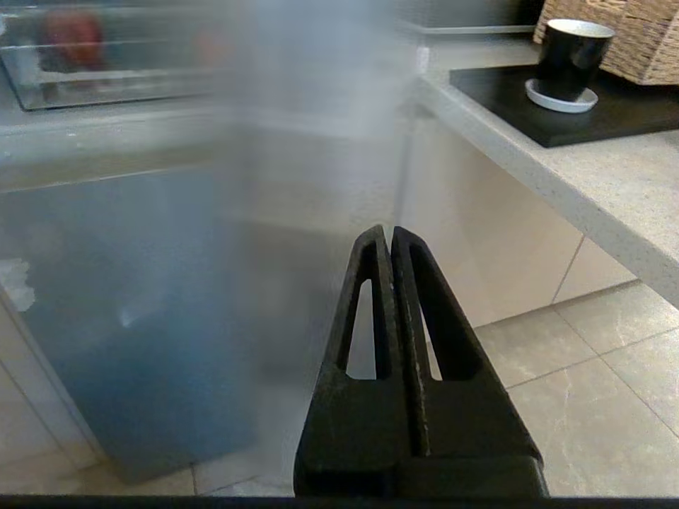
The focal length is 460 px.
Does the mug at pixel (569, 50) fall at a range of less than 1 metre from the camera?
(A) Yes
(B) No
(A) Yes
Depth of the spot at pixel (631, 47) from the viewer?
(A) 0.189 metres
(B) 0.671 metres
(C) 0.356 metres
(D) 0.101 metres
(B) 0.671 metres
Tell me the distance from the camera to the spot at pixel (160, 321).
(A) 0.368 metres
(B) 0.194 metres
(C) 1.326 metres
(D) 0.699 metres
(D) 0.699 metres
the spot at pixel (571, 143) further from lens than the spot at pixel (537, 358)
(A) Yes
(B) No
(B) No
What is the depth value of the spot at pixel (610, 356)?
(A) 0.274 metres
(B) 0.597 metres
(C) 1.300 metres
(C) 1.300 metres
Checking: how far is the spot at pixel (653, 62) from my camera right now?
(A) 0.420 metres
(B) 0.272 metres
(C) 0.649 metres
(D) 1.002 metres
(C) 0.649 metres
